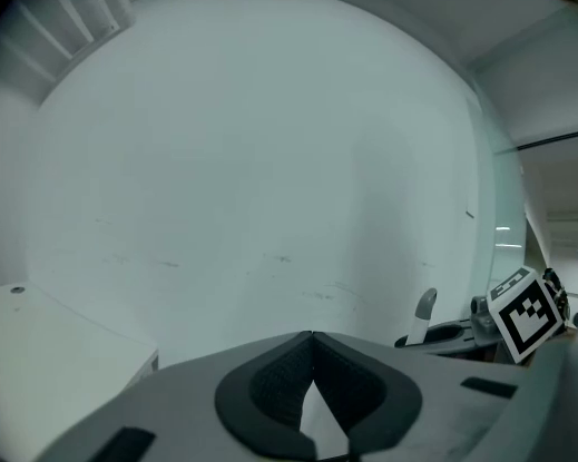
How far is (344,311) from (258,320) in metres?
0.240

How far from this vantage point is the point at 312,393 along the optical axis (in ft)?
1.324

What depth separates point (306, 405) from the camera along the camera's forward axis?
0.399 m

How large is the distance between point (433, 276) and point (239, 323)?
68.2 cm

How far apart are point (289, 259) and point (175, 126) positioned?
492 mm

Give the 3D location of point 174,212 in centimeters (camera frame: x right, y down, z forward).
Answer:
(-28.9, -5.2, 39.4)

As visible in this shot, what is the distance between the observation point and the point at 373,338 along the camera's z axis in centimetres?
43.4

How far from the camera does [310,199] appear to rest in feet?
1.428

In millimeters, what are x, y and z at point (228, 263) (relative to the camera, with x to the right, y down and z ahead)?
(-148, 77, 402)

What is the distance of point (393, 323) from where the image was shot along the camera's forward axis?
44.6 cm

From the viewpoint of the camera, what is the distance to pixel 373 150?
0.469 m

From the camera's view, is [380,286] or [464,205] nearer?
[380,286]

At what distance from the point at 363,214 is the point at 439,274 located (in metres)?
0.422

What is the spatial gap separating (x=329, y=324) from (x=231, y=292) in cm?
28.2

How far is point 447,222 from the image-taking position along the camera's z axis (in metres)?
0.501

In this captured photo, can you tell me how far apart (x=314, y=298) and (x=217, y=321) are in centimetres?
26.2

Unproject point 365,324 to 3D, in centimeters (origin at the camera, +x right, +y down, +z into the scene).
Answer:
(23.2, 28.7, 43.4)

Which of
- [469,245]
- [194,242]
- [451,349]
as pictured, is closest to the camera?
[451,349]

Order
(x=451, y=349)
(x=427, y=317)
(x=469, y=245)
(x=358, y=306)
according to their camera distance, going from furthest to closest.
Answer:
(x=469, y=245) → (x=358, y=306) → (x=427, y=317) → (x=451, y=349)

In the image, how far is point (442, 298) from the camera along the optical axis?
0.483 meters

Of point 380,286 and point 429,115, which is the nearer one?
point 380,286

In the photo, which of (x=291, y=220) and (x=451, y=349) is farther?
(x=291, y=220)

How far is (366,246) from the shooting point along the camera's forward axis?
0.448 meters
